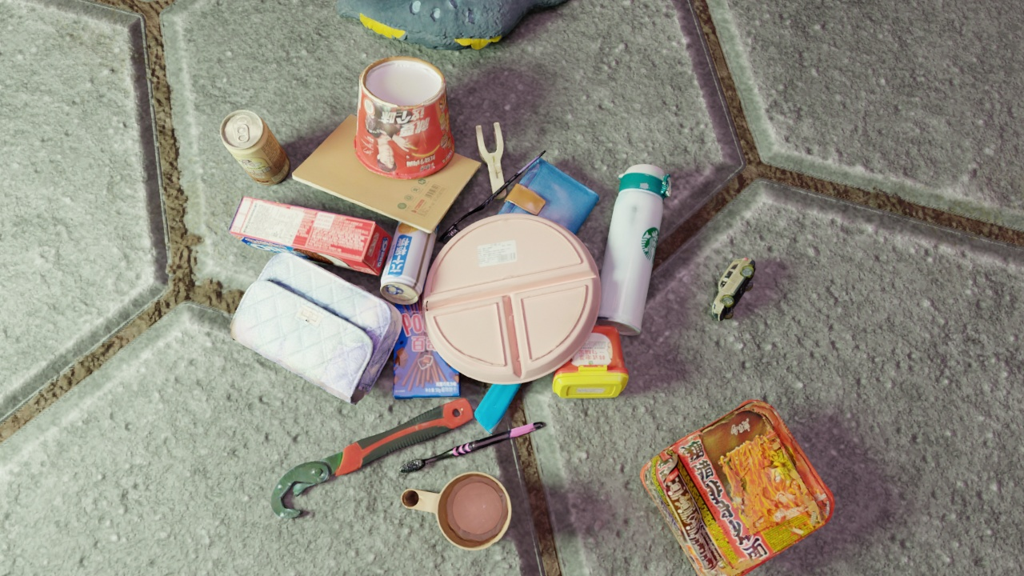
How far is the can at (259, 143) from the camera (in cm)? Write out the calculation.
Endpoints: (230, 113), (280, 182)
Physical size ≈ 11.3 cm
Apparent size = √((280 - 230)² + (182 - 113)²) = 85 px
Focal length ≈ 730 px
Depth = focal length · physical size / apparent size = 730 · 11.3 / 85 = 97.0 cm
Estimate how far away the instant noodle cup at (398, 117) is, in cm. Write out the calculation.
Endpoints: (403, 56), (403, 179)
Physical size ≈ 16.1 cm
Apparent size = 179 - 56 = 123 px
Depth = focal length · physical size / apparent size = 730 · 16.1 / 123 = 95.6 cm
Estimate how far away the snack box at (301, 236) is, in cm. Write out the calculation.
Endpoints: (233, 216), (387, 252)
Physical size ≈ 20.4 cm
Apparent size = √((387 - 233)² + (252 - 216)²) = 158 px
Depth = focal length · physical size / apparent size = 730 · 20.4 / 158 = 94.3 cm
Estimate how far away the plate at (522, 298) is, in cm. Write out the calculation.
Endpoints: (422, 300), (600, 300)
Physical size ≈ 22.2 cm
Apparent size = 600 - 422 = 178 px
Depth = focal length · physical size / apparent size = 730 · 22.2 / 178 = 91.0 cm
